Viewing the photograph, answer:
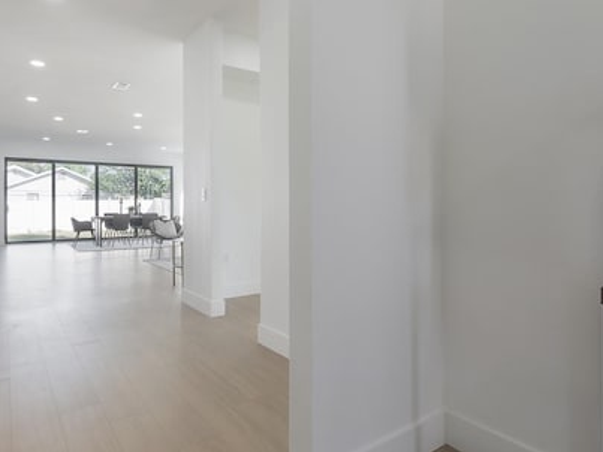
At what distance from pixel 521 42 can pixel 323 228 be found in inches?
39.3

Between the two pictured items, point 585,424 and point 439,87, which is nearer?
point 585,424

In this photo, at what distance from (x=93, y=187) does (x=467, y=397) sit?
1181cm

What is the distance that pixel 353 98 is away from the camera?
1.41 meters

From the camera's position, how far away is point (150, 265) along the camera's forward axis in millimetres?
6489

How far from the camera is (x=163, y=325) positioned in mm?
3260

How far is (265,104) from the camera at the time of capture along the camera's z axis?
2.98 m

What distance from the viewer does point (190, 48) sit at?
3.88m

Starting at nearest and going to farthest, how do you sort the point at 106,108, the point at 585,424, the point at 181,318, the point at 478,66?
1. the point at 585,424
2. the point at 478,66
3. the point at 181,318
4. the point at 106,108

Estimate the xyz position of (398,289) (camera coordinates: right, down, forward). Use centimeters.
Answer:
(36, 24, 159)

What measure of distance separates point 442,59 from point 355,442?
156cm

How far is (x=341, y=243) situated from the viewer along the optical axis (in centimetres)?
138

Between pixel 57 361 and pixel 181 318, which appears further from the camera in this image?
pixel 181 318

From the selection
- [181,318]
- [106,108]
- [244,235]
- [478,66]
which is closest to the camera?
[478,66]

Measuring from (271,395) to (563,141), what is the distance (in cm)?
171

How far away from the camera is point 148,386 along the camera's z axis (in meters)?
2.14

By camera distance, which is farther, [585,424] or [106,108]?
[106,108]

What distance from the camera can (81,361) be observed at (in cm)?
245

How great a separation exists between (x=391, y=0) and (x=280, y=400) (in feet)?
6.18

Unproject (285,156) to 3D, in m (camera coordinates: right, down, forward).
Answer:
(-0.13, -0.49, 2.79)

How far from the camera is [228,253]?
4470 mm

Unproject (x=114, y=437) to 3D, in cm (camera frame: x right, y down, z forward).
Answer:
(-81, 91, 164)

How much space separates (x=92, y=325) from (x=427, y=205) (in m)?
2.87
